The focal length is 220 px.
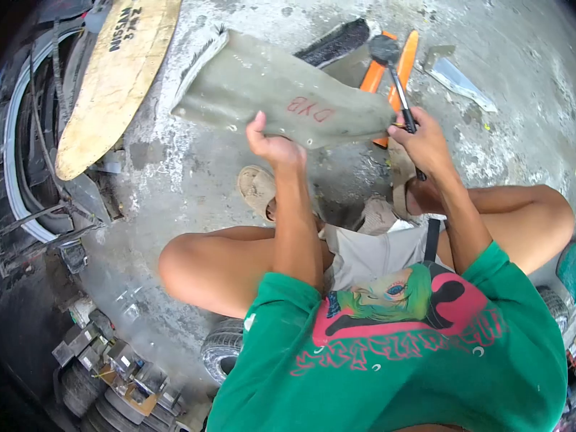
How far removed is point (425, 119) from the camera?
268 millimetres

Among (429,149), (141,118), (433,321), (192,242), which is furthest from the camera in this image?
(141,118)

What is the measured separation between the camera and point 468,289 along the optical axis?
209 millimetres

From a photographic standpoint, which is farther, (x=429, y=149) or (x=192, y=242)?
(x=192, y=242)

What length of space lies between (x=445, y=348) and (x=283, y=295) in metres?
0.235

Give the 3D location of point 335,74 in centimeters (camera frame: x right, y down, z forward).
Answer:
(12.8, -40.7, 52.6)

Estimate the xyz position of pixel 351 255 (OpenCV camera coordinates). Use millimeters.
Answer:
(125, 77, 418)

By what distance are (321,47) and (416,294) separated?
62.7cm

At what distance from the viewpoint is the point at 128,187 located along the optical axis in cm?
85.5

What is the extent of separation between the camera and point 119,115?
582mm

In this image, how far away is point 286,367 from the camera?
0.204m

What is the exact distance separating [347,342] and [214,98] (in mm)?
363

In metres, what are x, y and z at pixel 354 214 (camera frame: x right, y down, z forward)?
(0.205, -0.005, 0.664)

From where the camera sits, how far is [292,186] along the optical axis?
13.46 inches

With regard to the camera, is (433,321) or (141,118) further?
(141,118)

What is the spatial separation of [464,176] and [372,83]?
40.8cm

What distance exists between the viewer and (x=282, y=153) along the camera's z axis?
31.8 cm

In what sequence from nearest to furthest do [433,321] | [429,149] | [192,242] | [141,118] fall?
[433,321] → [429,149] → [192,242] → [141,118]

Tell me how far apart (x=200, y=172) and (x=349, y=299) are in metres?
0.670

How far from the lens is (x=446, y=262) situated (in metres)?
0.333

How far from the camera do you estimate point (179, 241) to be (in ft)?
1.216

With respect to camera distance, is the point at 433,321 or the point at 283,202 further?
the point at 283,202

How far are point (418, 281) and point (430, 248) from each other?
110 millimetres
